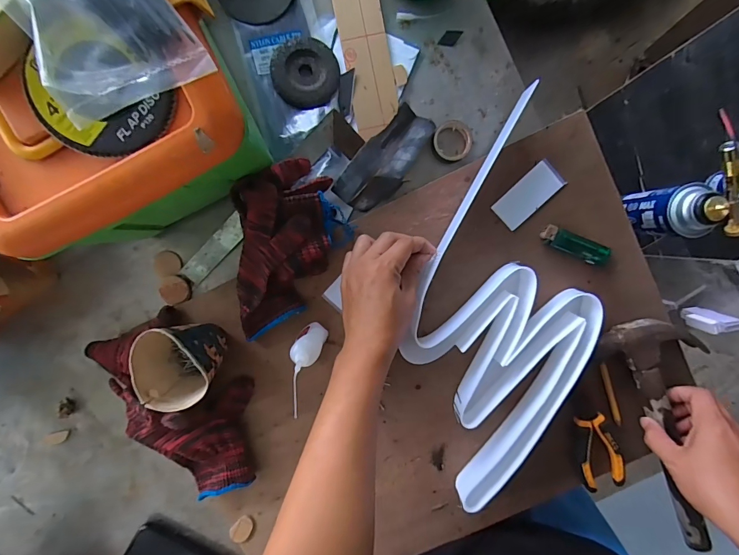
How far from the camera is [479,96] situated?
0.46 metres

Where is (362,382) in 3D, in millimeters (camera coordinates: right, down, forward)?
(-7, 98, 363)

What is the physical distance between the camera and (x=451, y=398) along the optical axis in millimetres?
469

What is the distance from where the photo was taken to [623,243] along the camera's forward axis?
0.45m

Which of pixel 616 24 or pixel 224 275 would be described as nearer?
pixel 224 275

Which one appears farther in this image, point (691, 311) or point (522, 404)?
point (691, 311)

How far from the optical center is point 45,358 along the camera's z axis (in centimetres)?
48.1

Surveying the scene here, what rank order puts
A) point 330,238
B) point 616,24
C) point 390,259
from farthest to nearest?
1. point 616,24
2. point 330,238
3. point 390,259

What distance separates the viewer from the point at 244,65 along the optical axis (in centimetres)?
44.0

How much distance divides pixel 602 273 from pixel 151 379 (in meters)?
0.51

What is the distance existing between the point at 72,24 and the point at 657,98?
0.76 metres

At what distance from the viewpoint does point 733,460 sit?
37.1 cm

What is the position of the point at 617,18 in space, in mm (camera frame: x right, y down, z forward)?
(723, -757, 1126)

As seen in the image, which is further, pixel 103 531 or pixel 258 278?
pixel 103 531

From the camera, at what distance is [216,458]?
45.3 cm

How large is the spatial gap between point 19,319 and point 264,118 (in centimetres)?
38.9

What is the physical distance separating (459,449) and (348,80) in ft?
1.51

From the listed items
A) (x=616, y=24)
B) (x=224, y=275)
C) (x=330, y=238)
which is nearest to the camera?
(x=330, y=238)

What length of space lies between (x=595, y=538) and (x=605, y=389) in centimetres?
20.9

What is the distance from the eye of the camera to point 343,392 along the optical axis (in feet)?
1.19

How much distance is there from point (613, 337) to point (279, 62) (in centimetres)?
49.0

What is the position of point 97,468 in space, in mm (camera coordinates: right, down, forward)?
(-346, 243, 490)

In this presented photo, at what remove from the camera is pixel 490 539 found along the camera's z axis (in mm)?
474
